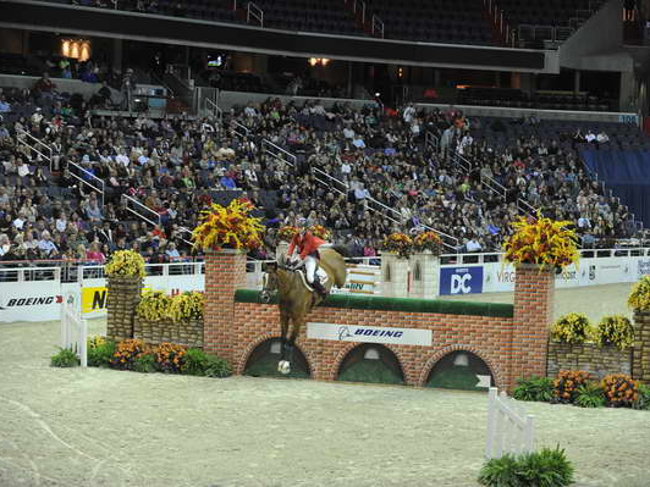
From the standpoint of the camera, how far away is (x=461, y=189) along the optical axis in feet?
157

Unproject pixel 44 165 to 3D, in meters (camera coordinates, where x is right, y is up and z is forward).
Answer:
(-8.08, 2.25, 36.81)

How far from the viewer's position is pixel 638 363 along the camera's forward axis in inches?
811

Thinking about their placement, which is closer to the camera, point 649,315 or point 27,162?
point 649,315

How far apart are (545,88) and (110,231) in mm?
34513

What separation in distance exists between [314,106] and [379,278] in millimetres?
22977

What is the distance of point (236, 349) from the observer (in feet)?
75.8

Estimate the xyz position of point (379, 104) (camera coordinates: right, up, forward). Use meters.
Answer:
(2.33, 5.98, 54.66)

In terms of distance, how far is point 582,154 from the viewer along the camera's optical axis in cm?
5519

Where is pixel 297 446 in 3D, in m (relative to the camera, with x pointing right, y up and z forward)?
(-0.38, -2.78, 17.47)

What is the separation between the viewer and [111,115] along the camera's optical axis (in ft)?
143

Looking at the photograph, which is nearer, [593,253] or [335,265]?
[335,265]

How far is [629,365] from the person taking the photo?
2073 cm

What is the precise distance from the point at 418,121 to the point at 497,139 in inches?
152

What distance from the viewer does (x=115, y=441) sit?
17487 millimetres

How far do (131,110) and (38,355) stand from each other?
67.2ft

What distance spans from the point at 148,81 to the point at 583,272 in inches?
708

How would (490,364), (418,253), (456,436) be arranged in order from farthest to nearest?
1. (418,253)
2. (490,364)
3. (456,436)

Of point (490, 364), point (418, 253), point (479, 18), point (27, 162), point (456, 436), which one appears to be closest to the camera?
point (456, 436)

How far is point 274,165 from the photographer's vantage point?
1699 inches

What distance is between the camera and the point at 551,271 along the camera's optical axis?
21286 mm

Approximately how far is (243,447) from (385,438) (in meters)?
2.10

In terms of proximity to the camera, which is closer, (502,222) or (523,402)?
(523,402)
